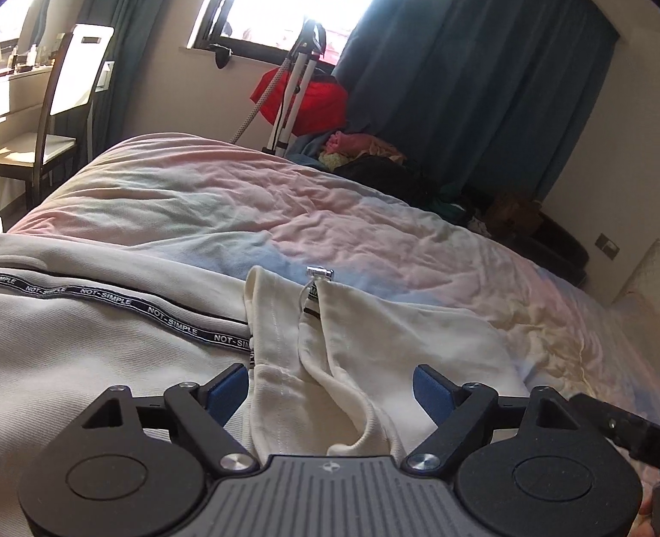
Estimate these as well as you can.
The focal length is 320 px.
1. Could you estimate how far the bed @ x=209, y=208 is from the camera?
Its depth is about 0.41 m.
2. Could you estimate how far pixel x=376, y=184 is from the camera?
Its depth is about 1.19 m.
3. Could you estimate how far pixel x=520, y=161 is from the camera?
Its depth is about 1.72 m.
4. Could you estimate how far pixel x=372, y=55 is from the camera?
Its depth is about 1.34 m.
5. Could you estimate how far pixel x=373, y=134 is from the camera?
Its depth is about 1.56 m.
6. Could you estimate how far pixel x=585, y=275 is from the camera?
Its depth is about 1.38 m.
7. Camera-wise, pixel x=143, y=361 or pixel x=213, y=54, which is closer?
Pixel x=143, y=361, it seems.
